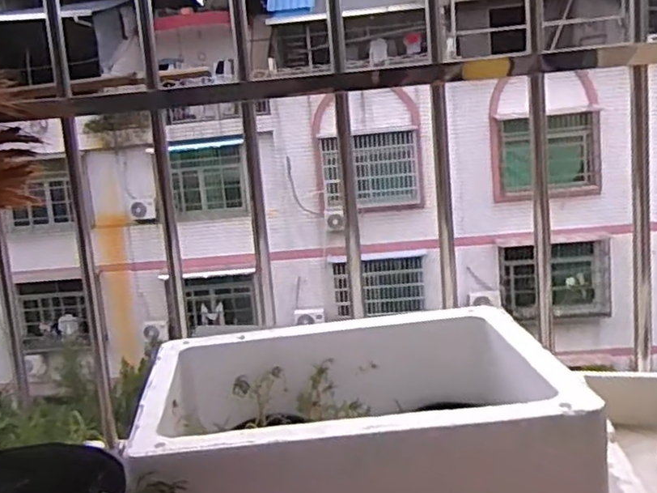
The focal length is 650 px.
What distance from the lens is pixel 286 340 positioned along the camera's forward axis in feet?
2.383

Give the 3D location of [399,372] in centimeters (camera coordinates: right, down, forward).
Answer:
(7.0, 13.2, 72.4)

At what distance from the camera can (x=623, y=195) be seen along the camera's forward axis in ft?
2.732

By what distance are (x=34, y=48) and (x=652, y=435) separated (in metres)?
0.876

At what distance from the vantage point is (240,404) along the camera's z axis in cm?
69.4

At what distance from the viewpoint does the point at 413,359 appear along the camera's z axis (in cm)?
72.8

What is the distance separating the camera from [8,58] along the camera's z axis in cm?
73.7

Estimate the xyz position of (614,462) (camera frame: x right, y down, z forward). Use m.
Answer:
(0.264, 0.200, 0.671)

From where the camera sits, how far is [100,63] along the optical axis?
0.816 m

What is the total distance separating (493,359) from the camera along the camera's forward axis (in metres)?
0.710

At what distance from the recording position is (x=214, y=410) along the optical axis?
0.693m

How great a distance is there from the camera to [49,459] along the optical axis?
587 millimetres

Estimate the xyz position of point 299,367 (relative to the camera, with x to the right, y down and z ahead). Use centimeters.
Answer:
(-3.6, 12.8, 71.2)

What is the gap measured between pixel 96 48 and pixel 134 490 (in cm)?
54.6
